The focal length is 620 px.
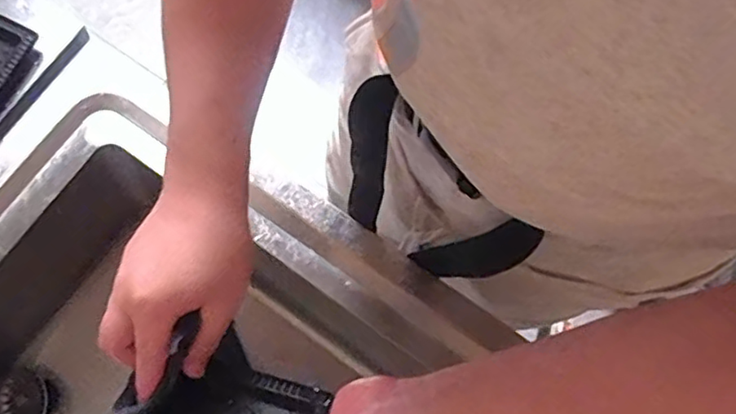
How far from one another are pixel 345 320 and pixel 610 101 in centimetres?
47.2

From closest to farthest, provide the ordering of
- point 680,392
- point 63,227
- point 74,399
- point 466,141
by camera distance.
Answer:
point 680,392 < point 466,141 < point 63,227 < point 74,399

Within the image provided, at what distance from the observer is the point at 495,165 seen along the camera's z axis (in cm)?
36.3

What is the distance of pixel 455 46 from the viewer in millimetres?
332

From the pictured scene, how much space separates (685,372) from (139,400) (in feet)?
1.042

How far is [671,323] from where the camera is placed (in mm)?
353

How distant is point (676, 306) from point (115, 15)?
1.716m

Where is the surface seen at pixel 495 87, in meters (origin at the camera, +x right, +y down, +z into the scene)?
(0.059, -0.056, 0.324)

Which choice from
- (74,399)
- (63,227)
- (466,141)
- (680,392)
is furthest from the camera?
(74,399)

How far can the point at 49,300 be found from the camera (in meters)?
0.700

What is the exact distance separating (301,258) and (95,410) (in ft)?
1.152

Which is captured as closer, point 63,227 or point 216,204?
point 216,204

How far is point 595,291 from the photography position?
0.577m

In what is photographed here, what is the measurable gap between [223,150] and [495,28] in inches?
6.77

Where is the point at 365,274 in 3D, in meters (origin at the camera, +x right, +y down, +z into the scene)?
(-0.005, 0.082, 0.747)

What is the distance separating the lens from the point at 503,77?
0.313 metres

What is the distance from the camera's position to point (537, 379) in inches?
13.68

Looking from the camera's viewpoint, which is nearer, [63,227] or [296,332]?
[63,227]

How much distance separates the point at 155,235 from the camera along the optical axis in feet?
1.255

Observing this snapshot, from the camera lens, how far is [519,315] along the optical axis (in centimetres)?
72.7

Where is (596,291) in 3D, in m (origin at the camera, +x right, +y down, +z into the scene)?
(0.194, 0.076, 0.577)

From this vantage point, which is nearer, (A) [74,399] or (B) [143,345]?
(B) [143,345]

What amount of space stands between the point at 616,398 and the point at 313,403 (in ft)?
0.572
